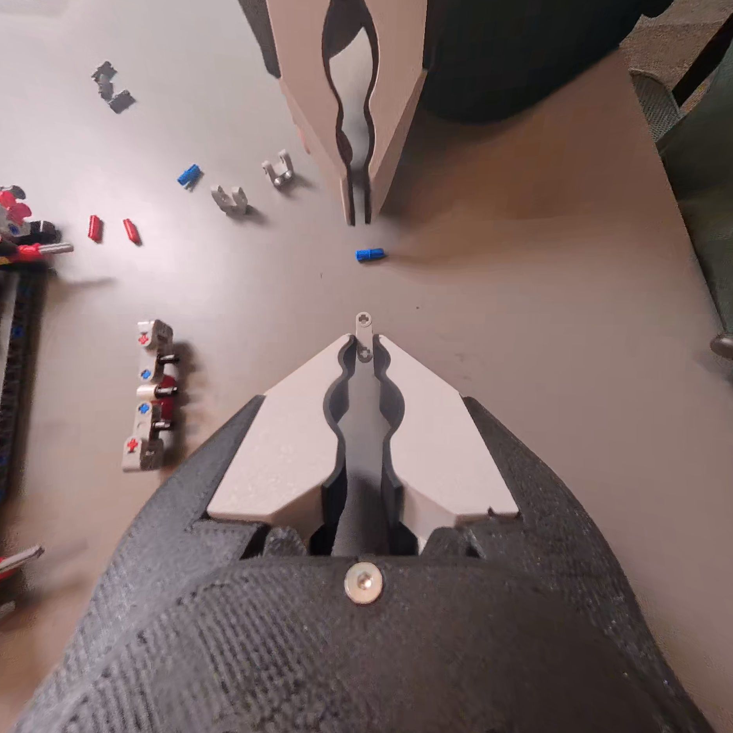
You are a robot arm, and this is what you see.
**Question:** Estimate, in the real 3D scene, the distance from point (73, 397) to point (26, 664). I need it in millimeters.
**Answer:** It comes to 115 mm.

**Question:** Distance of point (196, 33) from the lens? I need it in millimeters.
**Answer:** Somewhere near 229 mm.

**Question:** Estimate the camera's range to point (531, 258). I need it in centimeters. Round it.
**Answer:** Approximately 18 cm.

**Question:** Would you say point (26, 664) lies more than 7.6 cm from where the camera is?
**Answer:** Yep.

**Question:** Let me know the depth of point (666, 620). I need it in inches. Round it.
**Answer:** Estimated at 5 in.

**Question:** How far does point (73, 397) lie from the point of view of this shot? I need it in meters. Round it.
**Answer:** Approximately 0.16 m.

